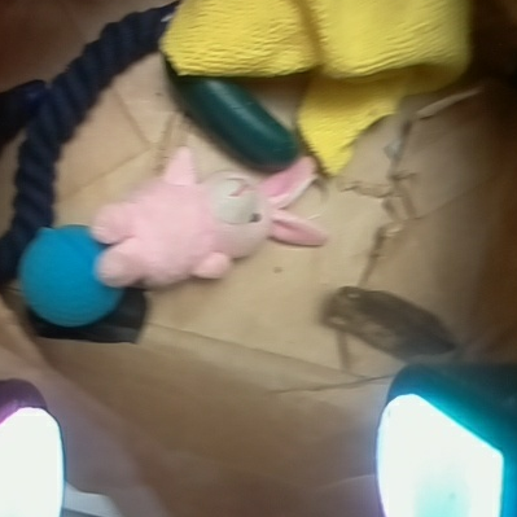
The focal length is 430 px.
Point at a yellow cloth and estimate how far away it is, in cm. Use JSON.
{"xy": [353, 5], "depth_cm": 14.8}
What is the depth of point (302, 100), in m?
0.199
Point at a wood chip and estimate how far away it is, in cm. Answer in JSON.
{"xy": [388, 321], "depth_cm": 18.9}
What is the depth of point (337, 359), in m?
0.207
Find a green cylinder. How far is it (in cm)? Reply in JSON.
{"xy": [236, 118], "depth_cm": 17.9}
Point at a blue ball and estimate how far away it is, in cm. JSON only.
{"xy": [69, 275], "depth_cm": 16.5}
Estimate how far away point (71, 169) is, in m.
0.200
